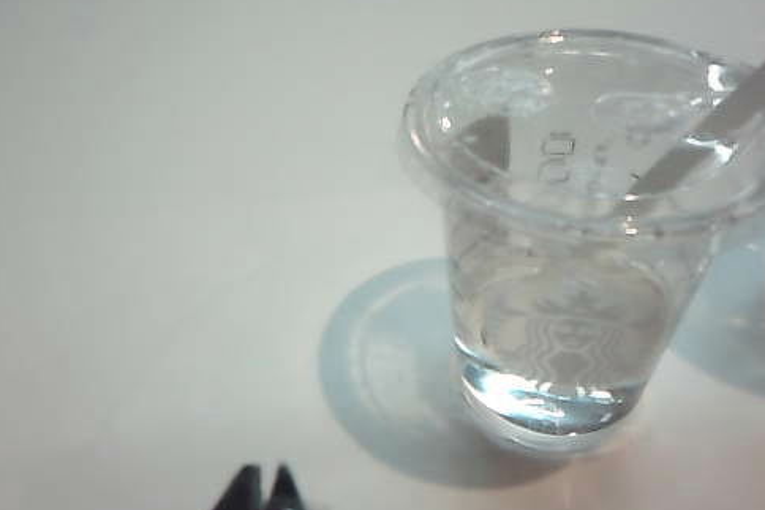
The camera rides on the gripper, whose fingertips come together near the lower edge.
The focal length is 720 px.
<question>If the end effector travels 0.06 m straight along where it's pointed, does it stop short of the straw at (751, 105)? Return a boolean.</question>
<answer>True</answer>
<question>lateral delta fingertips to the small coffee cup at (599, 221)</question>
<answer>Roughly 0.067 m right for the small coffee cup at (599, 221).</answer>
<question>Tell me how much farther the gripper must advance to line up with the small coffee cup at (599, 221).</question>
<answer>0.073 m ahead.</answer>
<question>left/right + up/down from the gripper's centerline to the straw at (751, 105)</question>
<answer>0.103 m right and 0.020 m up in the gripper frame.</answer>
